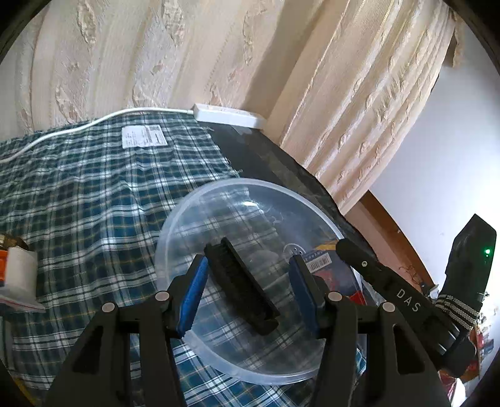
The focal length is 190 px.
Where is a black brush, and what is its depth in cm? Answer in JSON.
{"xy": [242, 283], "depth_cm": 16.5}
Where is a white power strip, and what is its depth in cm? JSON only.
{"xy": [228, 116], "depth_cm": 41.3}
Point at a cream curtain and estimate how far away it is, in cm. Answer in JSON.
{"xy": [187, 53], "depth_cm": 26.6}
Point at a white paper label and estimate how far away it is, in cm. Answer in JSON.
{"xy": [144, 136], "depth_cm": 28.4}
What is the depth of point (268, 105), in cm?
44.4
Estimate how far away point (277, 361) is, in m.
0.136
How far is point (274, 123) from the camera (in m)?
0.440
